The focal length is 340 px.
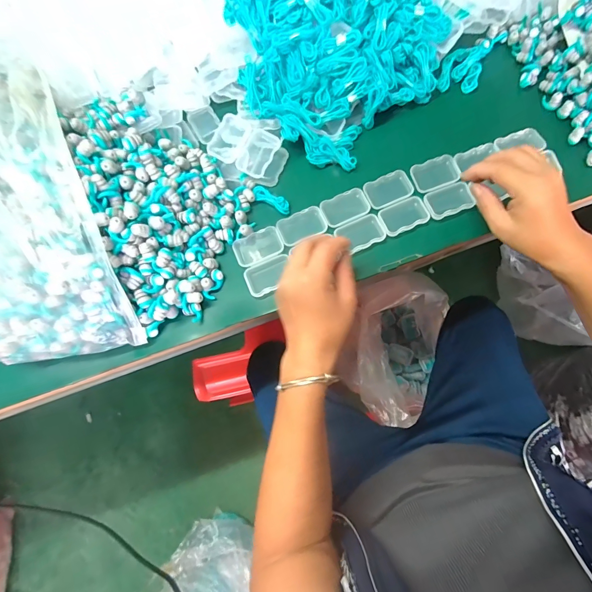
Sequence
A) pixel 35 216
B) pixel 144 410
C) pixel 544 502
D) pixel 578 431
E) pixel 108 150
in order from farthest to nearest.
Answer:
1. pixel 144 410
2. pixel 578 431
3. pixel 108 150
4. pixel 35 216
5. pixel 544 502

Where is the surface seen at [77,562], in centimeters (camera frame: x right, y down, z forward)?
(-63.1, 79.2, 104.1)

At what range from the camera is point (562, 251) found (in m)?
0.293

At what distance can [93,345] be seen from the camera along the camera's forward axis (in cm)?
37.5

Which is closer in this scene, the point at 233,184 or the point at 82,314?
the point at 82,314

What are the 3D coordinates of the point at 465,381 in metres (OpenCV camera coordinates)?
(0.258, 0.132, 0.483)

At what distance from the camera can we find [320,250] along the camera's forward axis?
0.312 m

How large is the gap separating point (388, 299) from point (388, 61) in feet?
1.093

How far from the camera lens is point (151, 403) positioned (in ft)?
3.474

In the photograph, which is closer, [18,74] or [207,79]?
[18,74]

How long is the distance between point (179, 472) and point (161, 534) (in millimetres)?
164

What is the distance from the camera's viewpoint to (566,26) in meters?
0.431

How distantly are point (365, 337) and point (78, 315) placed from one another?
38.6 cm

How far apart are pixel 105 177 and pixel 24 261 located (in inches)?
4.39

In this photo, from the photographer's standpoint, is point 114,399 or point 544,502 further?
point 114,399

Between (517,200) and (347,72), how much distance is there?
0.852 feet

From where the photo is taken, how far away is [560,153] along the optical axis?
1.383 ft

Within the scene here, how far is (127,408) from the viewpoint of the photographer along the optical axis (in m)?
1.106

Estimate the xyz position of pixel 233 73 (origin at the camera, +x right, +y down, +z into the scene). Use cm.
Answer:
(-7.3, -27.6, 46.3)

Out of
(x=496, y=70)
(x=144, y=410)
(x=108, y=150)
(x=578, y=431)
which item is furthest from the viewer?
(x=144, y=410)

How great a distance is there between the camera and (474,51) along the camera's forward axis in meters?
0.457

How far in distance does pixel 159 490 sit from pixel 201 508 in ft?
0.450

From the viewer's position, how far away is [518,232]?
30.7 cm
